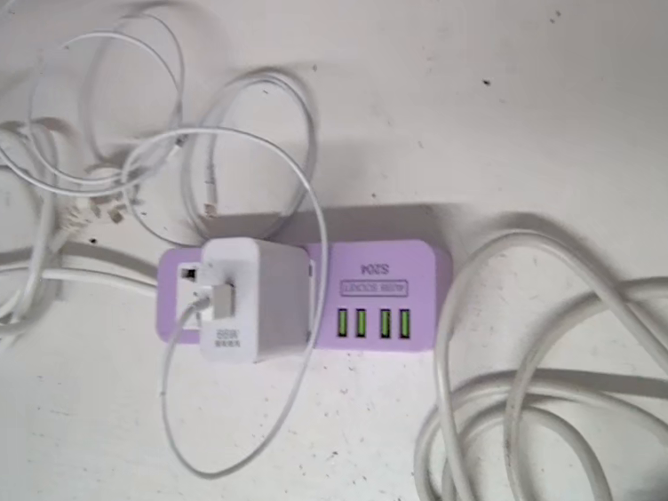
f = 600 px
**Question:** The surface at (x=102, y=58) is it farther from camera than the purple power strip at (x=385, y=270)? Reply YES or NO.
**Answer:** YES.

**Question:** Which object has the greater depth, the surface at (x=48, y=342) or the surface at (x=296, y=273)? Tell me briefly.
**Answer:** That would be the surface at (x=48, y=342).

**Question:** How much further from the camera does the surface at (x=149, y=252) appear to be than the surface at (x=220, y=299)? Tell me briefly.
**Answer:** The surface at (x=149, y=252) sits 128 millimetres further back.

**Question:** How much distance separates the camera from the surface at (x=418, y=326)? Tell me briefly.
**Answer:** Somewhere near 272 millimetres.

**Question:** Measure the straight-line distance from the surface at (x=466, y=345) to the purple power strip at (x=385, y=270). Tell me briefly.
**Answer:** ~56 millimetres

